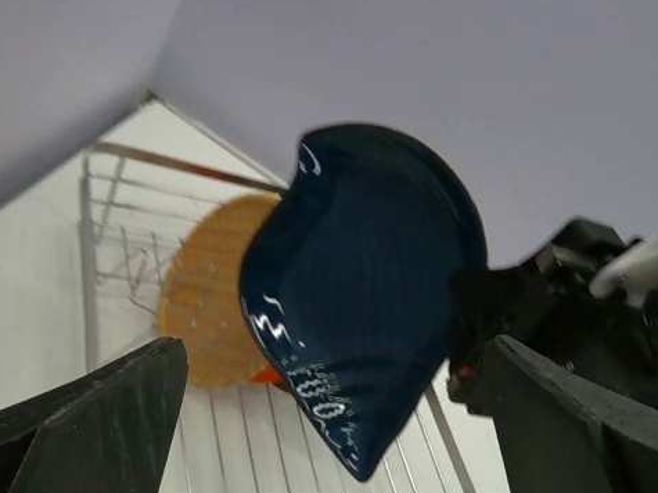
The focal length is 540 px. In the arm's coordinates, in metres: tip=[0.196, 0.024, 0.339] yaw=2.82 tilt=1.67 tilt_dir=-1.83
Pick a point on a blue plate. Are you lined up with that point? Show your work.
Blue plate: pixel (366, 295)
Spot straight below the gripper: below the image
Gap right in the image ≈ 0.078 m
Gap up in the image ≈ 0.142 m
Image right, in the arm's axes = (cos(yaw), sin(yaw)) = (cos(2.82), sin(2.82)) = (-0.949, 0.316)
Image up, in the arm's axes = (-sin(yaw), cos(yaw)) = (-0.316, -0.949)
Move = gap right * image right + gap up * image up = 0.078 * (-0.949, 0.316) + 0.142 * (-0.316, -0.949) = (-0.119, -0.110) m
Goal = tip + move = (0.196, 0.024) + (-0.119, -0.110) = (0.077, -0.086) m
Length of the move = sqrt((-0.119)^2 + (-0.110)^2) = 0.162 m
Lined up (within 0.02 m)? 0.162 >= 0.02, so no
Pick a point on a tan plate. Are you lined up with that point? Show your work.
Tan plate: pixel (220, 288)
Spot straight below the gripper: below the image
Gap right in the image ≈ 0.027 m
Gap up in the image ≈ 0.249 m
Image right, in the arm's axes = (cos(yaw), sin(yaw)) = (cos(2.82), sin(2.82)) = (-0.949, 0.316)
Image up, in the arm's axes = (-sin(yaw), cos(yaw)) = (-0.316, -0.949)
Move = gap right * image right + gap up * image up = 0.027 * (-0.949, 0.316) + 0.249 * (-0.316, -0.949) = (-0.104, -0.228) m
Goal = tip + move = (0.196, 0.024) + (-0.104, -0.228) = (0.092, -0.204) m
Length of the move = sqrt((-0.104)^2 + (-0.228)^2) = 0.251 m
Lined up (within 0.02 m)? 0.251 >= 0.02, so no
